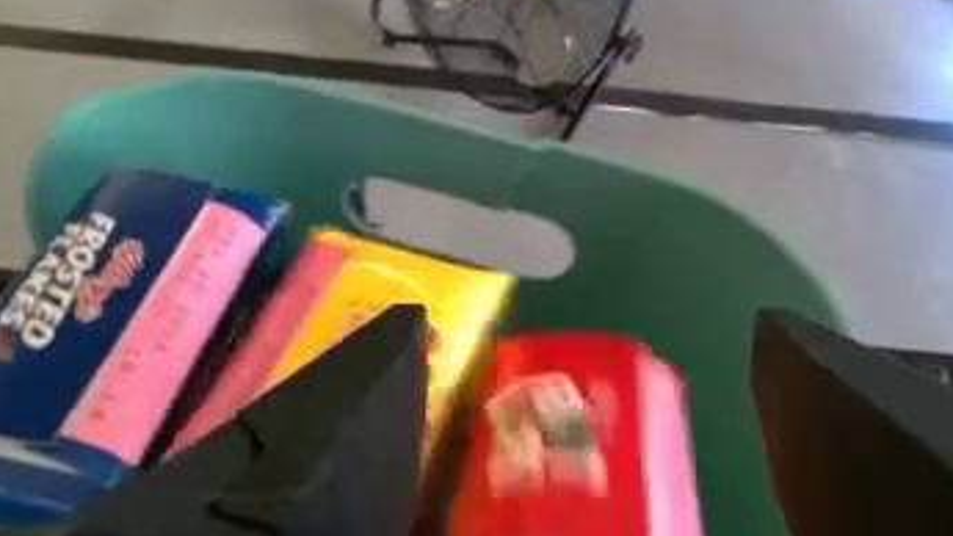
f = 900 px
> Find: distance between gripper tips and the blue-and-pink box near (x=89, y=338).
9.2 centimetres.
